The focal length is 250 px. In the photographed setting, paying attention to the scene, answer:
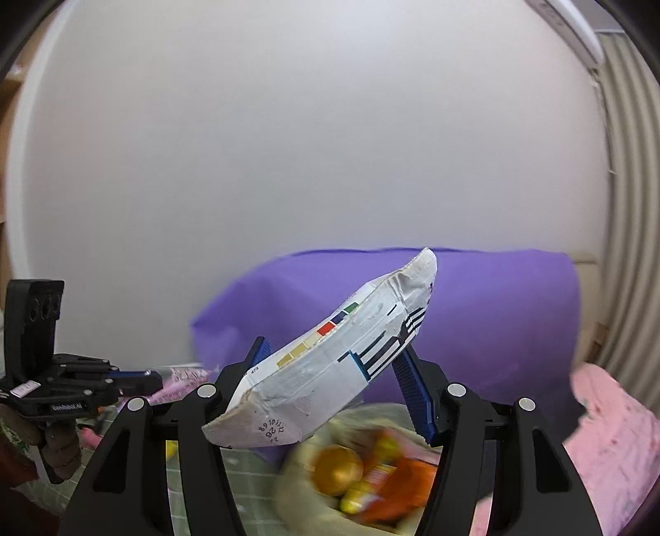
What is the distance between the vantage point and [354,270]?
16.60 inches

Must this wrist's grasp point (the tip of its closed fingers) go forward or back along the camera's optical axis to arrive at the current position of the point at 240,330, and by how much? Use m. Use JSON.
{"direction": "forward", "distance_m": 0.277}

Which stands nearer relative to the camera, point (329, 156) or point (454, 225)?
point (329, 156)

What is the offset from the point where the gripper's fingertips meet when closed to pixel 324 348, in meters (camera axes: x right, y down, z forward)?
(-0.003, -0.016, -0.057)

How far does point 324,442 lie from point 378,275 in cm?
27.4

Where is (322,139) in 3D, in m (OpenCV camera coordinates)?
(-0.013, -0.239, 0.401)

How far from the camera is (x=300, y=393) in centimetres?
6.8

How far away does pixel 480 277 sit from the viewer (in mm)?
464

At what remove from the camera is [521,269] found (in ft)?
1.67

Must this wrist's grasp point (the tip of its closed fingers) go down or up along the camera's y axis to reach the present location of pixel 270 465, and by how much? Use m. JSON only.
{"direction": "down", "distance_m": 0.289}

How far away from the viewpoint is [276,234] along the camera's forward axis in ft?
1.42

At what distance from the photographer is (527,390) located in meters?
0.52

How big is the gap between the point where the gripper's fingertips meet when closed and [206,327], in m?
0.34

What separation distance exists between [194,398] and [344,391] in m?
0.05

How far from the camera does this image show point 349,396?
0.250 feet

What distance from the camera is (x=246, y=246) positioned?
0.43 meters

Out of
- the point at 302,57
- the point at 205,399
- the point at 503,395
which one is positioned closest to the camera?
the point at 205,399

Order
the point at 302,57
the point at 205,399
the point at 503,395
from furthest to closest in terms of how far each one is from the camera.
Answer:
1. the point at 503,395
2. the point at 302,57
3. the point at 205,399

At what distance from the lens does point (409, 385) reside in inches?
3.48

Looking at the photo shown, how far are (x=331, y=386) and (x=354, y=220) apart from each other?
0.41 m

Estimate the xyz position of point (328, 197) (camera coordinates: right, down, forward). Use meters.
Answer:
(-0.003, -0.140, 0.435)

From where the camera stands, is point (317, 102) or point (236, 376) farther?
point (317, 102)

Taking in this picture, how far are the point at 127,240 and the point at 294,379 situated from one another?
1.589 ft

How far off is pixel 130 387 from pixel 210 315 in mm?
254

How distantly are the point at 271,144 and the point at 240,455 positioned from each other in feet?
1.76

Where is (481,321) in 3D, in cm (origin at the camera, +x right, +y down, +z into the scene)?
(30.0, 8.9, 43.7)
